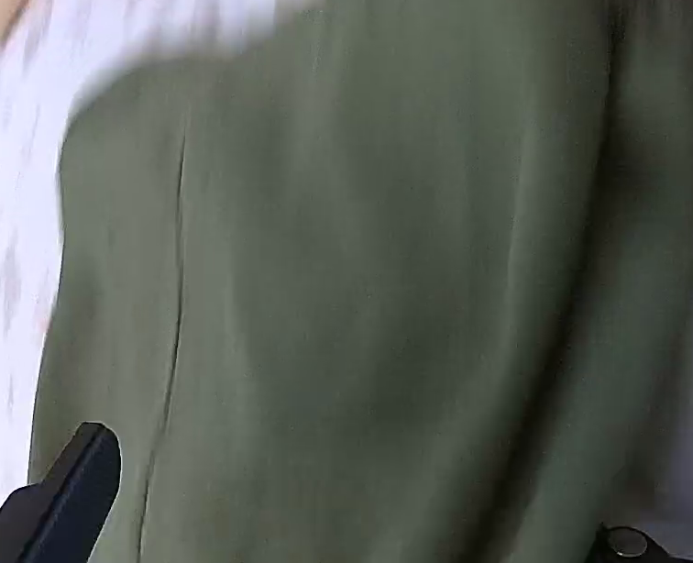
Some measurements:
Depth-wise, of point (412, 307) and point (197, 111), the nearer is point (412, 307).
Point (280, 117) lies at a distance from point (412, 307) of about eight centimetres.
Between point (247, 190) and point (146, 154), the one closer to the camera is point (247, 190).
